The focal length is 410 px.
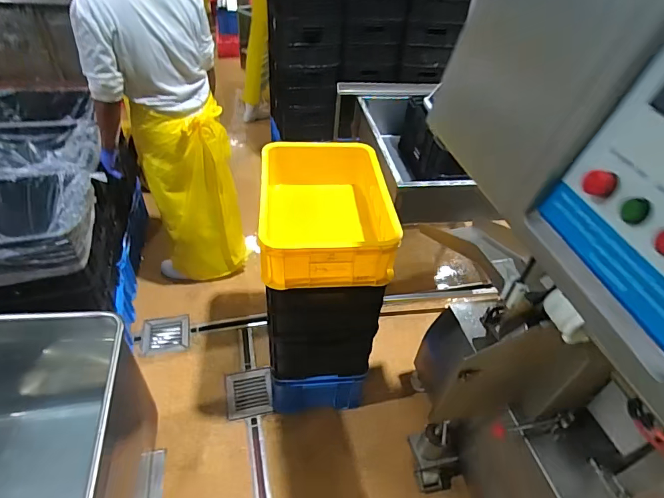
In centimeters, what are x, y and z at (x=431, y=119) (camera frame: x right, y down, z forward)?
(19.0, -24.8, 78.1)

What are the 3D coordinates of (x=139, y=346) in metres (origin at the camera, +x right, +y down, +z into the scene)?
(-0.842, 0.424, 1.781)

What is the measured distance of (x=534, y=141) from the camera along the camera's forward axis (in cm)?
63.3

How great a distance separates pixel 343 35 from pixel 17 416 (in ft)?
7.09

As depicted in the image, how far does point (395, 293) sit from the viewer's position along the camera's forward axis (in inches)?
90.27

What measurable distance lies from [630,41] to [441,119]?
34.7cm

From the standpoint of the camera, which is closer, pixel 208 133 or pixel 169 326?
pixel 208 133

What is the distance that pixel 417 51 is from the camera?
234.1cm

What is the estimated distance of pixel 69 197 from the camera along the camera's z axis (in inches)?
52.00

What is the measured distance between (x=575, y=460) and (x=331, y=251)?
2.786ft

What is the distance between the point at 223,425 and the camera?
1.57 metres

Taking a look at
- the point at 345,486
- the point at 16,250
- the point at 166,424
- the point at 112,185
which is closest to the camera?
the point at 16,250

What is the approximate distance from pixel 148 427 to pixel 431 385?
0.97 meters

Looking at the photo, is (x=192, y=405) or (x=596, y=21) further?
(x=192, y=405)

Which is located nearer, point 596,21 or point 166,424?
point 596,21

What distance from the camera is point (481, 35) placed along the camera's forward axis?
679mm

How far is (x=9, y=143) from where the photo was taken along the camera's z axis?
5.128 ft

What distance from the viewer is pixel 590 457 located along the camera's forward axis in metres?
1.06

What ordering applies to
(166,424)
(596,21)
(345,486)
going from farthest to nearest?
(166,424) → (345,486) → (596,21)

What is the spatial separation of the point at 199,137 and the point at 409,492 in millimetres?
1483

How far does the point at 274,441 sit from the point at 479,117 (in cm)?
134.6

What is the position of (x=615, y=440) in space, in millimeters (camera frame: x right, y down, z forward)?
(715, 483, 1029)

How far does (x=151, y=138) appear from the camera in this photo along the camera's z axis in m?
1.43
